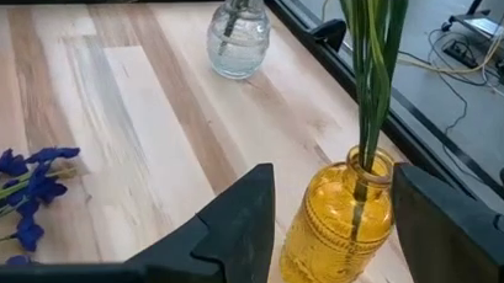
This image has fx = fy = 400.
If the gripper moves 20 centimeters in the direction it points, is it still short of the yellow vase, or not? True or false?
false
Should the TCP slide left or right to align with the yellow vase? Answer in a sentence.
I'm going with right.
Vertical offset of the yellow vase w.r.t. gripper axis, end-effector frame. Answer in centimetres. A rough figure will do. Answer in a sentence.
Moving 10 centimeters down aligns it.
